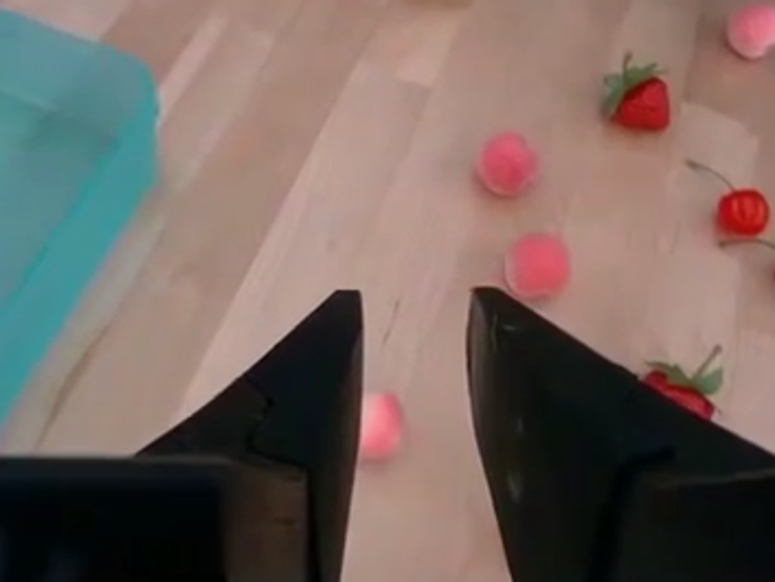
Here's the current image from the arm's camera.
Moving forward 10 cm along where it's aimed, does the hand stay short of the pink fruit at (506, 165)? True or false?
True

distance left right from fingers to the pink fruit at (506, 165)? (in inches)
That's 2.8 in right.

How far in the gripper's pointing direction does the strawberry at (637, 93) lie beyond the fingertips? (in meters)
Estimated 0.295 m.

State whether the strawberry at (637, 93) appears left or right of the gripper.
Right, judging by the image.

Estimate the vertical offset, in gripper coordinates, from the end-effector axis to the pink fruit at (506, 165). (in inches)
Move the gripper 2.0 in down.

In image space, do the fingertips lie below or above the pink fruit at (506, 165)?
The fingertips appear below the pink fruit at (506, 165) in the picture.

